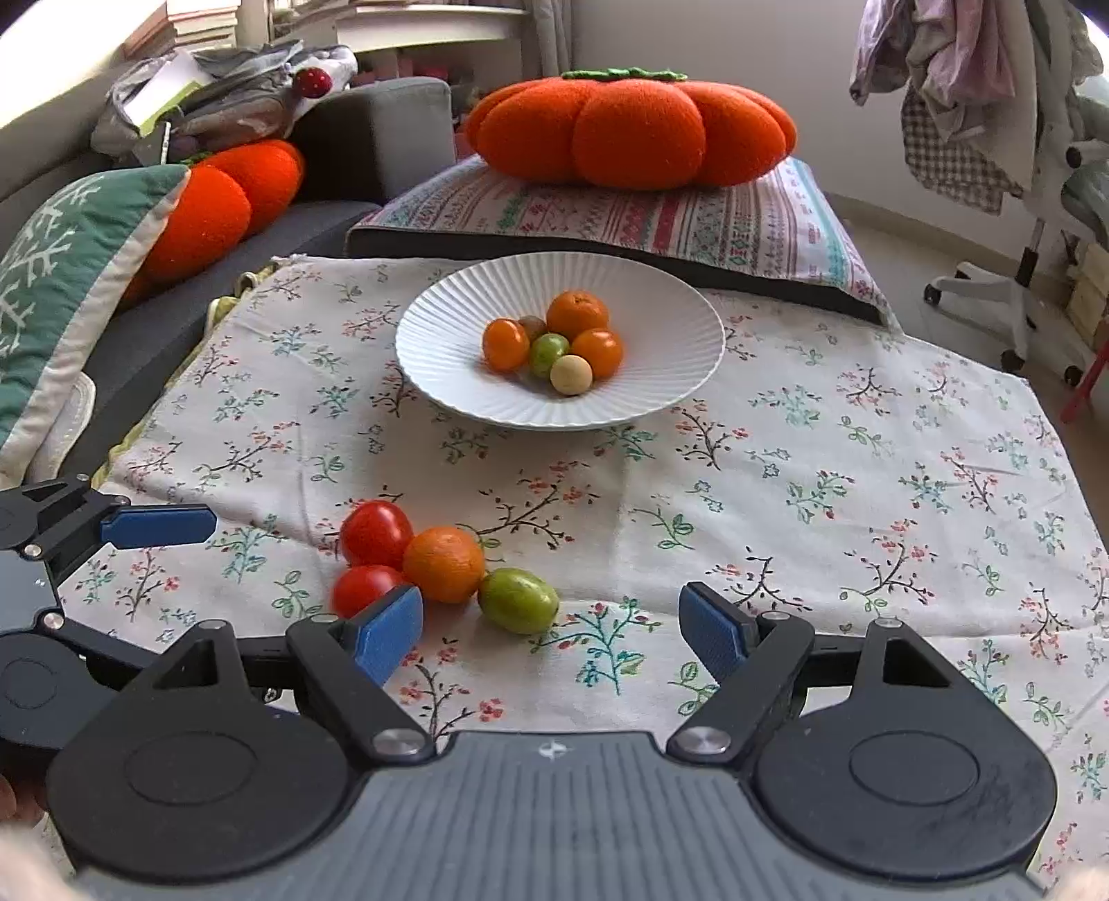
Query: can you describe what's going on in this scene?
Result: a dark gripper with blue pads is reaching over a flowery white cloth with some small fruits on it, and more small round things sit in a white dish further back. behind that there are cushions, a grey sofa and a chair with clothes hung on it.
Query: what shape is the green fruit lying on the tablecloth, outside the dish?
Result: it's oval, a bit like an olive.
Query: Judging by the image, how wide do you think the green fruit seen at <519, 599> is in cm? Tell me briefly.
Result: I'd put it at 4 centimetres.
Query: depth of the orange fruit seen at <443, 563>
Report lengths in cm. Tell me briefly.
Result: Maybe 22 centimetres.
Query: How far does the camera sit from the white ribbed plate seen at <651, 305> in cm? Tell me briefly.
Result: Somewhere near 36 centimetres.
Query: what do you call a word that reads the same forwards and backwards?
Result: it's called a palindrome.
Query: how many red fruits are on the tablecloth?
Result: there are two red fruits on the tablecloth.
